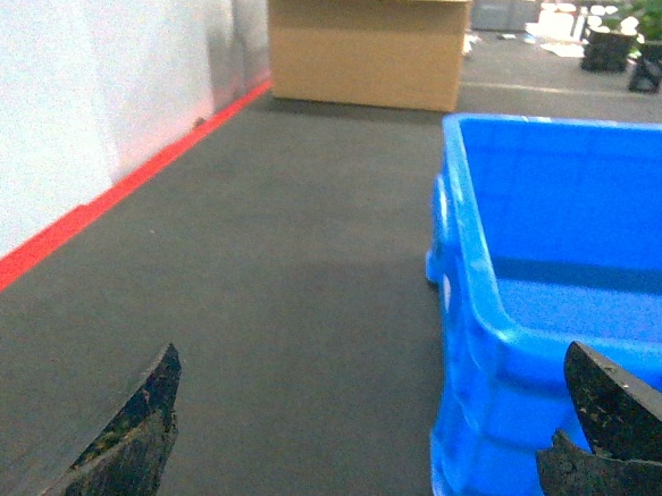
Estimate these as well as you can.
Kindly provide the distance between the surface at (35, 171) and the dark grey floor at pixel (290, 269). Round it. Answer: approx. 0.36 meters
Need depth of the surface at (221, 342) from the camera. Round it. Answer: approx. 0.42 meters
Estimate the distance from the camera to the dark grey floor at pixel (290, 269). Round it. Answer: approx. 0.53 meters
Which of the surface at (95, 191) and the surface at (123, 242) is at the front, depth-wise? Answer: the surface at (123, 242)
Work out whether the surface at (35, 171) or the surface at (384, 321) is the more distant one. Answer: the surface at (35, 171)
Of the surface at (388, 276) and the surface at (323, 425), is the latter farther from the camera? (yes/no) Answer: no
